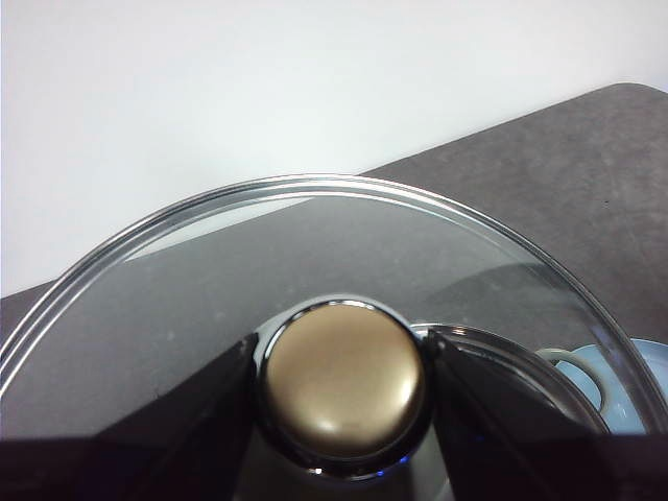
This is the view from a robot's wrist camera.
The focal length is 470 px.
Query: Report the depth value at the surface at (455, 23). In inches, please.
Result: 30.3in
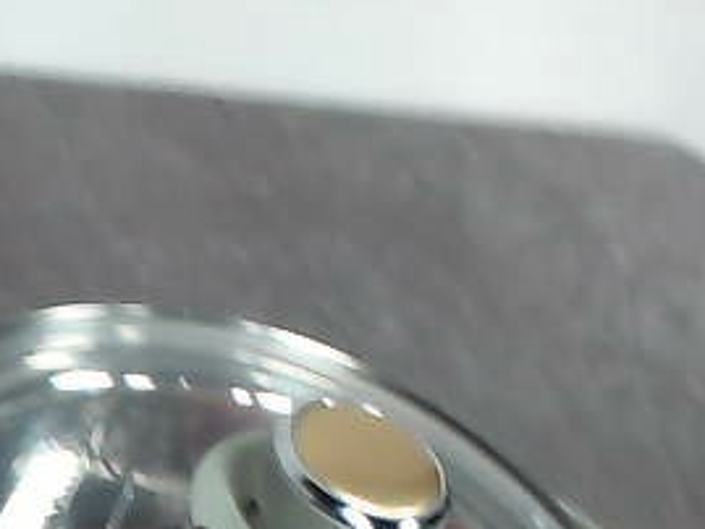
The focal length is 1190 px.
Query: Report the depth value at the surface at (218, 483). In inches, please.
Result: 11.3in
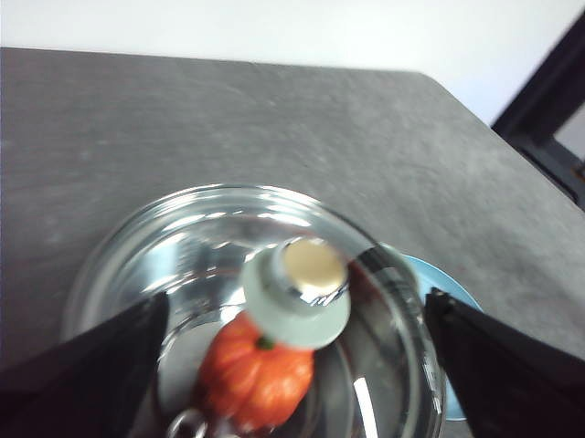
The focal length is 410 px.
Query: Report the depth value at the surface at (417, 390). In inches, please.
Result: 11.2in
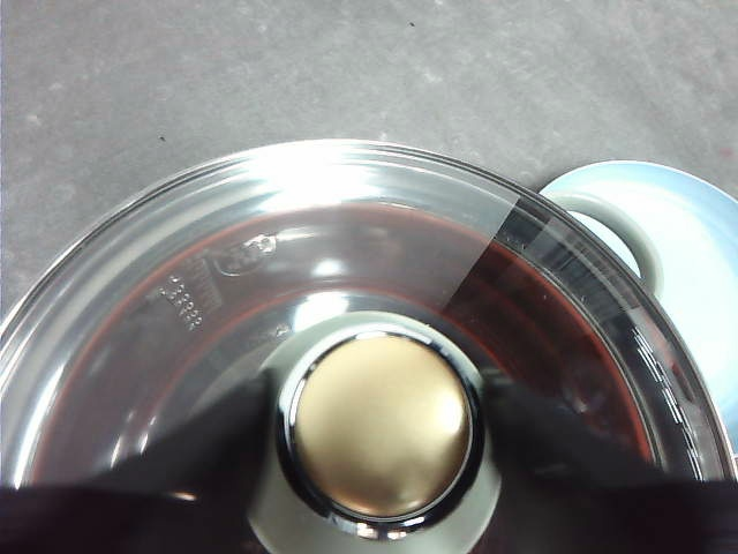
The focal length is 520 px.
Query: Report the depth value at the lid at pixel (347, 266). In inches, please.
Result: 8.1in
